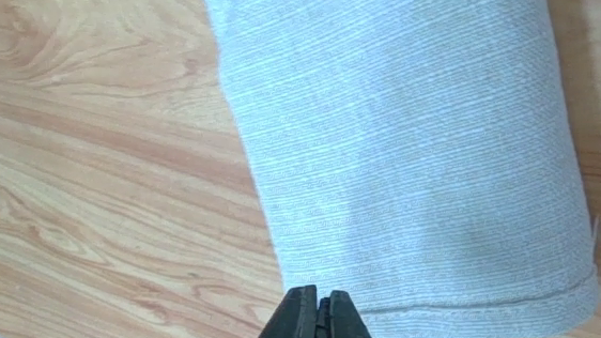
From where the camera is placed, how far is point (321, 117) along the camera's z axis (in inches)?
6.93

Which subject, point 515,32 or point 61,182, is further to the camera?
point 61,182

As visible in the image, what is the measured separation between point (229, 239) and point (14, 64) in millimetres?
114

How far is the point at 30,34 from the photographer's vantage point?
0.868ft

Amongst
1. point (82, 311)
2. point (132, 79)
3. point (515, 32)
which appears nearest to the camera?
point (515, 32)

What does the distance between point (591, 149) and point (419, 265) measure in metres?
0.050

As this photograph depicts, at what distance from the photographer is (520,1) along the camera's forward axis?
0.149 metres

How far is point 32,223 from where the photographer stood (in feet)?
0.994

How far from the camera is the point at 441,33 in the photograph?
6.11 inches

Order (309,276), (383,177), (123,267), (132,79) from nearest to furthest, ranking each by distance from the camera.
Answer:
(383,177) → (309,276) → (132,79) → (123,267)

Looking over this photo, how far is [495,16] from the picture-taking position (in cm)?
15.0

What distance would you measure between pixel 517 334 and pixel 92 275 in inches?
7.51

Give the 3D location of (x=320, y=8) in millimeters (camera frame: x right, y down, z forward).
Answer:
(5, -38, 167)

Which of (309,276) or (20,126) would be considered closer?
(309,276)

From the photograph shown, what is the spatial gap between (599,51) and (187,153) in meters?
0.136

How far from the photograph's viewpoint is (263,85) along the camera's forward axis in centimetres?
18.2

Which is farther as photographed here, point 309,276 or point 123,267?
point 123,267

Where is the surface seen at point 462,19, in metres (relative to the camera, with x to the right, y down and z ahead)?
(0.036, -0.032, 0.153)

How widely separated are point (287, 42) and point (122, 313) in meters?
0.164

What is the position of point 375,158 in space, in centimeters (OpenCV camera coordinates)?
(1.9, -0.2, 17.1)

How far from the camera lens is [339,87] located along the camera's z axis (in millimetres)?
171

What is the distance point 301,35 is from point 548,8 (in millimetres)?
57

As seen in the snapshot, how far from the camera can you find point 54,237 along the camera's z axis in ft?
0.976
